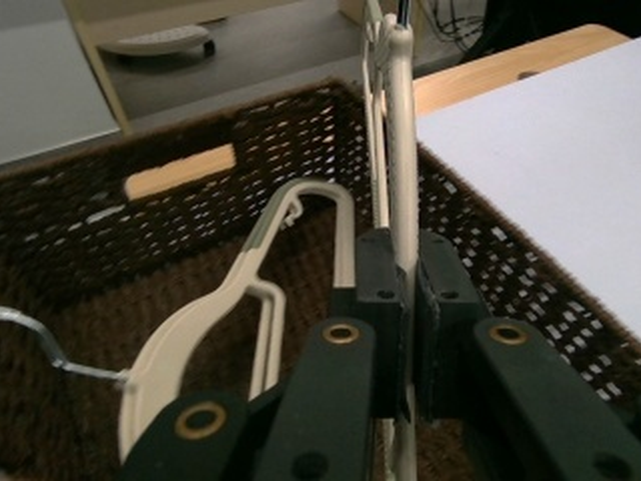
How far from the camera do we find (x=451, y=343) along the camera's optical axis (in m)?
0.077

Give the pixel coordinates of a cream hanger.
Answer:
(401, 151)

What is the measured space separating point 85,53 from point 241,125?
1.162 meters

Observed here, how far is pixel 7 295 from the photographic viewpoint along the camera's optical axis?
270 millimetres

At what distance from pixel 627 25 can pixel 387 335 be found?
1.483m

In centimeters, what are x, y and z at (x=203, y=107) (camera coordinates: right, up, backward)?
(-41.2, 47.3, -157.8)

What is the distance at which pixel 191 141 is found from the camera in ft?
1.011

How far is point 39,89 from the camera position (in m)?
1.201

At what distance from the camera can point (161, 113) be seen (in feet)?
5.129

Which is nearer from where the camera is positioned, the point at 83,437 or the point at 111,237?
the point at 83,437

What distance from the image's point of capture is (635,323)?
12.61 inches

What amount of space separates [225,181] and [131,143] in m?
0.075

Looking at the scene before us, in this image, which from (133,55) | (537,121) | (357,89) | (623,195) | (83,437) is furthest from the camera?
(133,55)

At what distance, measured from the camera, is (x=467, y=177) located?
432mm

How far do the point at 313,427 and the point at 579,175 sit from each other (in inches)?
18.66

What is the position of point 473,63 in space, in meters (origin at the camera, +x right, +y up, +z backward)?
(0.224, 0.259, -0.618)

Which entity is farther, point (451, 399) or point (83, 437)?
point (83, 437)

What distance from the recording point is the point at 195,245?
1.206 ft
